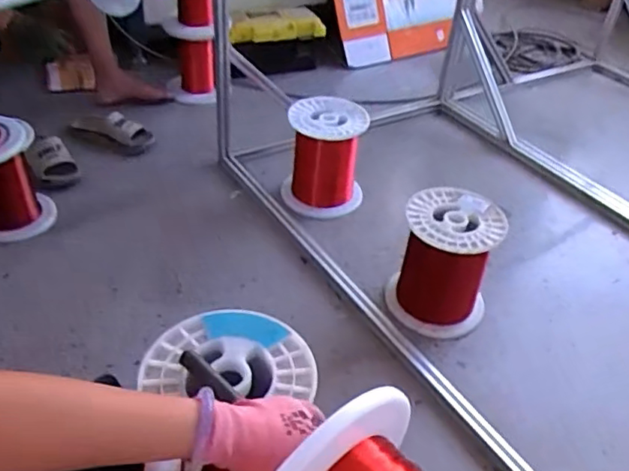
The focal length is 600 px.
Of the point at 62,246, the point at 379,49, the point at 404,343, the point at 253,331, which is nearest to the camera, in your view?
the point at 253,331

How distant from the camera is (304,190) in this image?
150.5cm

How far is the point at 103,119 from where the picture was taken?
5.539 ft

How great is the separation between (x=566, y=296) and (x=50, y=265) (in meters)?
1.167

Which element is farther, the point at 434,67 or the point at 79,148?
the point at 434,67

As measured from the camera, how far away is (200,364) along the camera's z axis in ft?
1.911

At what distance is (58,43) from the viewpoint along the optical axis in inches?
70.30

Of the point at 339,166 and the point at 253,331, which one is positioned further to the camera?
the point at 339,166

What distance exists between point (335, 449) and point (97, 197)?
130.2cm

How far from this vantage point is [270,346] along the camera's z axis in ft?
2.049

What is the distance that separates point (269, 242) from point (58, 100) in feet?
3.435

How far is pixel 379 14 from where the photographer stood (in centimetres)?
219.8

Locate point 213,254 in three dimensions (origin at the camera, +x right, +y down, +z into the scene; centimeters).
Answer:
(-24.3, 4.6, 145.1)

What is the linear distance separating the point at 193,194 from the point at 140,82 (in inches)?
25.23

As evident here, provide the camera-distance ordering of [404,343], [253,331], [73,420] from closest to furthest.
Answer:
[73,420] → [253,331] → [404,343]

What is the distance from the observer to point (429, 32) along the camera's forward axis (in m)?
2.310

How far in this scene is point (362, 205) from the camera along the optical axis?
1.539 m

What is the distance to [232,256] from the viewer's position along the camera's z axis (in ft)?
4.705

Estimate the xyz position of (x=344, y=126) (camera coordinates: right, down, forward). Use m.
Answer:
(0.070, -0.257, 1.418)

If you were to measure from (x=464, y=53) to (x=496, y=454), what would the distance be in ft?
4.633

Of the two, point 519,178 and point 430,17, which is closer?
point 519,178

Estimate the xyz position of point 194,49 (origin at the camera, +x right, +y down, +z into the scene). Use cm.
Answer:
(-36.8, -57.0, 184.2)

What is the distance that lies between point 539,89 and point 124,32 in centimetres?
139.4
